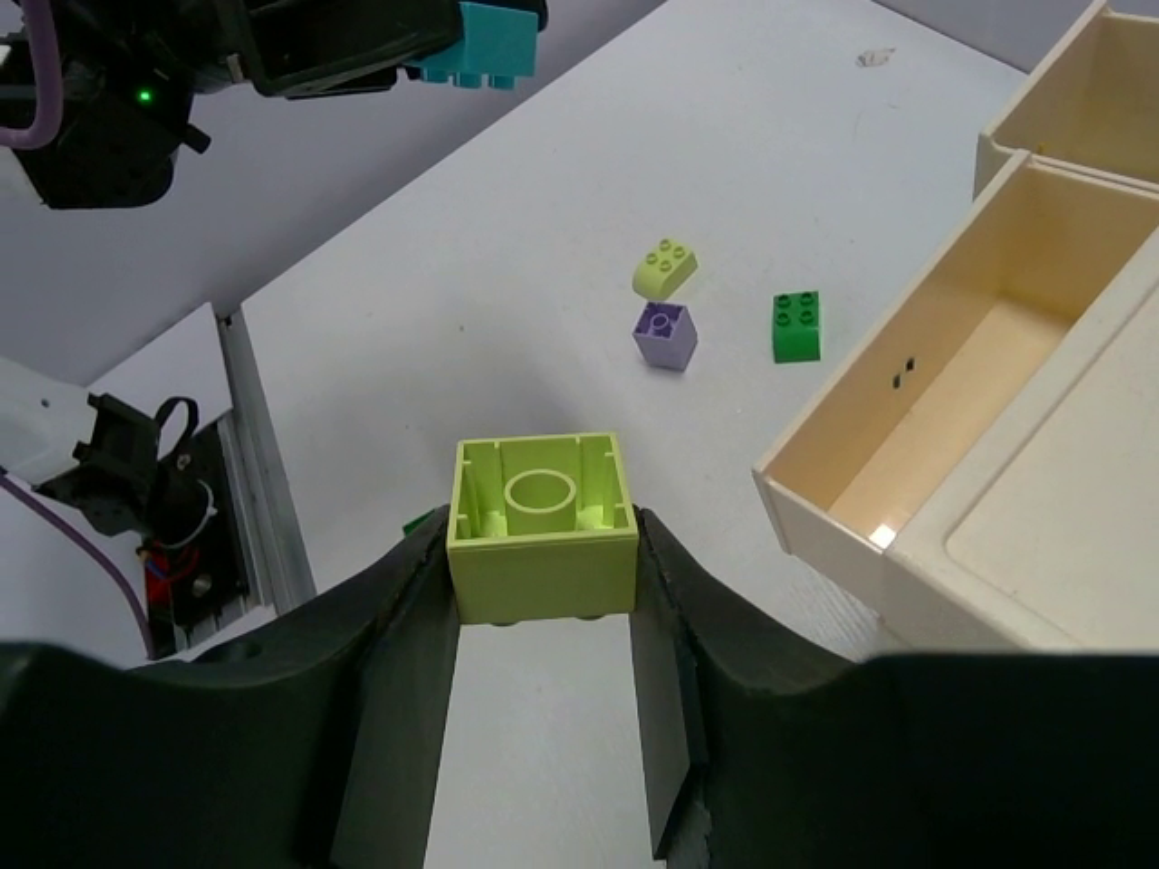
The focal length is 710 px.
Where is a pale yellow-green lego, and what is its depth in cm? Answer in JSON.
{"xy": [670, 263], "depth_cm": 56.8}
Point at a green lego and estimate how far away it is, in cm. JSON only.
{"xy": [540, 534], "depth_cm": 12.0}
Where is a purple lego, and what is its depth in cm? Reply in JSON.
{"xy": [665, 334], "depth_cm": 51.8}
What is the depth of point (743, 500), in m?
0.473
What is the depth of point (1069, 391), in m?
0.196
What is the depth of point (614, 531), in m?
0.121
